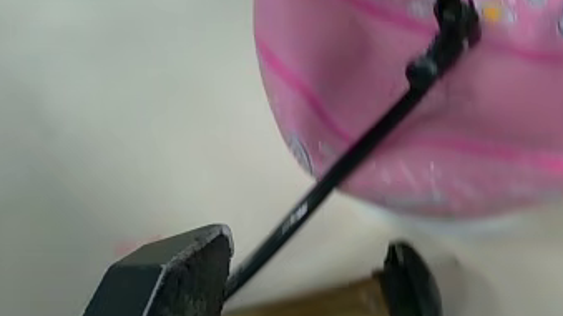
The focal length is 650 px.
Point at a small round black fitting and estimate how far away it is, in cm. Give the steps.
Pixel: (409, 286)
Endpoints: (388, 303), (437, 289)
Apparent span = sqrt((437 - 388)**2 + (303 - 289)**2) = 51 px
True span ~ 2.0 cm
Depth = focal length * true span / apparent span = 650 * 2.0 / 51 = 25.5 cm
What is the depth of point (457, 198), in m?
0.243
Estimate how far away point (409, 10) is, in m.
0.261
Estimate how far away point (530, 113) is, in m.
0.241
